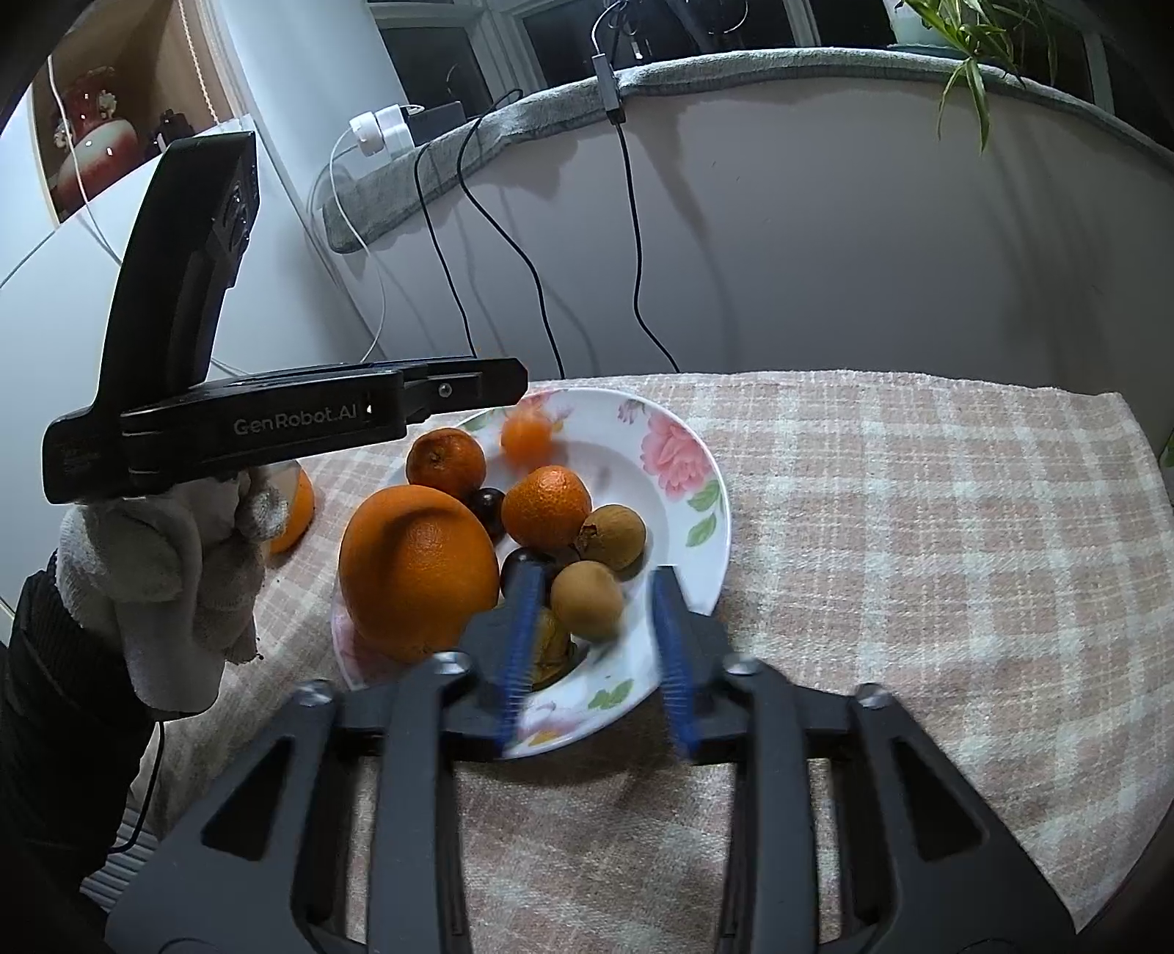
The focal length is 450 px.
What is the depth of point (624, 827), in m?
0.11
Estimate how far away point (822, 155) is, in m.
0.26
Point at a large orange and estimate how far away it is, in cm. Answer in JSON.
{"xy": [417, 564], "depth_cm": 14.1}
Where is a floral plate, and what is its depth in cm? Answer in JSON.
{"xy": [633, 452], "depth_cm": 20.2}
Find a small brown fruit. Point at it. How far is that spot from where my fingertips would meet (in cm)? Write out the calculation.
Where the fingertips would meet: pixel (594, 588), depth ≈ 12.9 cm
Small brown fruit: pixel (613, 534), depth ≈ 16.8 cm
Ahead = object depth − fingertip depth = 16.8 − 12.9 = 3.9 cm
Right of the fingertips ≈ 0.8 cm
Down from the fingertips ≈ -1.0 cm
Straight-line distance = √(ahead² + right² + down²) = √(3.9² + 0.8² + (-1.0)²) = 4.1 cm
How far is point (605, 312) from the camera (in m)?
0.46
